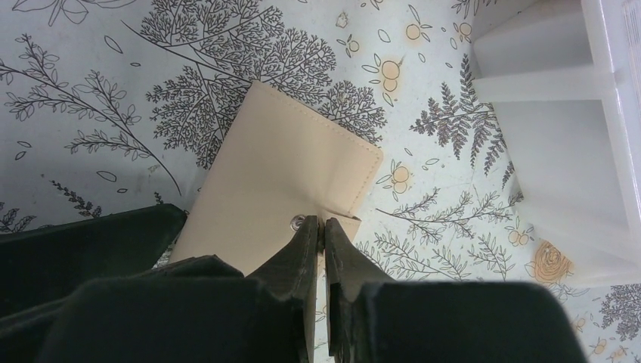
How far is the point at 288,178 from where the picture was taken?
6.46 inches

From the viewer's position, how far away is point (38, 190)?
0.147 meters

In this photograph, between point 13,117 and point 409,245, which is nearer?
point 13,117

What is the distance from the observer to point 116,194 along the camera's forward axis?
0.513ft

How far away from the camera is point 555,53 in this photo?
0.141 meters

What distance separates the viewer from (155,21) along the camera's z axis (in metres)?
0.145

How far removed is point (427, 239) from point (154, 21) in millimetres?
191

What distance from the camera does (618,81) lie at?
12.3cm

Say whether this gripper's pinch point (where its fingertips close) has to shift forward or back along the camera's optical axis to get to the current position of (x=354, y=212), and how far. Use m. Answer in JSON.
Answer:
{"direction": "forward", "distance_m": 0.025}

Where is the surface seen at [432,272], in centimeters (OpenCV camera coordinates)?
(7.3, 5.9, 21.9)

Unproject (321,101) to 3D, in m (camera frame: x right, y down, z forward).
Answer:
(-0.001, -0.044, 0.173)

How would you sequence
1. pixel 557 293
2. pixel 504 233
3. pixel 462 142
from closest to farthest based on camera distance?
1. pixel 462 142
2. pixel 504 233
3. pixel 557 293

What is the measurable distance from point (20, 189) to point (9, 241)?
0.033 m

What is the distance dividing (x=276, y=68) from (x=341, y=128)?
44 mm

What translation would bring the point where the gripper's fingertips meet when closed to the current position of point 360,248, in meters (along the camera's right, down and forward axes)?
(0.023, 0.020, 0.050)

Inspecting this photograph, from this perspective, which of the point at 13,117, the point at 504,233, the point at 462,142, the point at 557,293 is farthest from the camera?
the point at 557,293

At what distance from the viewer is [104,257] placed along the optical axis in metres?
0.143

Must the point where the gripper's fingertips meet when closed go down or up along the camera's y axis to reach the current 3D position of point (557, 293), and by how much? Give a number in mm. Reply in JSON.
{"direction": "down", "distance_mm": 68}

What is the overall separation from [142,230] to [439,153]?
0.549 ft

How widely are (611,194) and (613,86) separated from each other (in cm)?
5.7

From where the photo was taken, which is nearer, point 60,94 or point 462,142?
point 60,94

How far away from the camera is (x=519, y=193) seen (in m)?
0.225

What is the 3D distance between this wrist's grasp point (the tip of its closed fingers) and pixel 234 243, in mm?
48

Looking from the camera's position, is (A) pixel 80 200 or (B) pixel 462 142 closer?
(A) pixel 80 200

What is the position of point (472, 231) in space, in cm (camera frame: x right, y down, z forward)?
(10.0, 3.1, 22.0)

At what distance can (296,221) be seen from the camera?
0.547 feet

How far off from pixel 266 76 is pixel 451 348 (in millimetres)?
155
